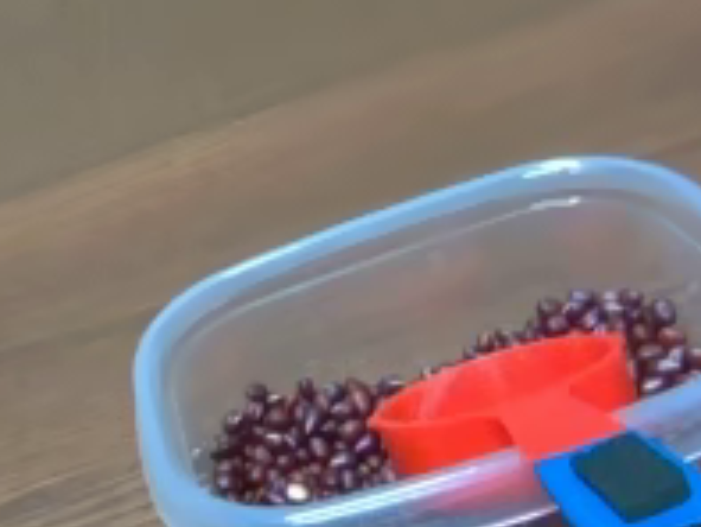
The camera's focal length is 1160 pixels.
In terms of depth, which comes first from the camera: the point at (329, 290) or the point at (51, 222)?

Comparing the point at (329, 290) with the point at (51, 222), the nearer to the camera is the point at (329, 290).

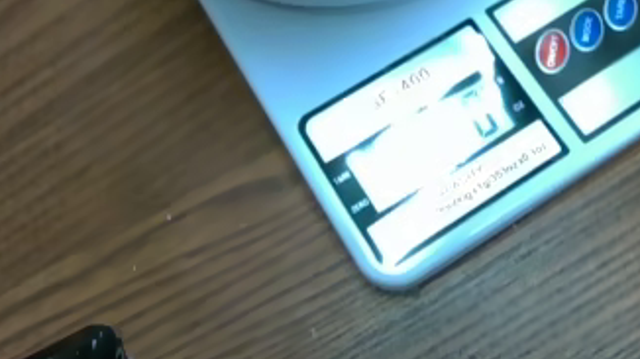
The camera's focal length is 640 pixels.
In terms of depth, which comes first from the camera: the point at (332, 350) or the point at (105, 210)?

Comparing the point at (332, 350) with the point at (105, 210), the nearer to the camera is the point at (332, 350).

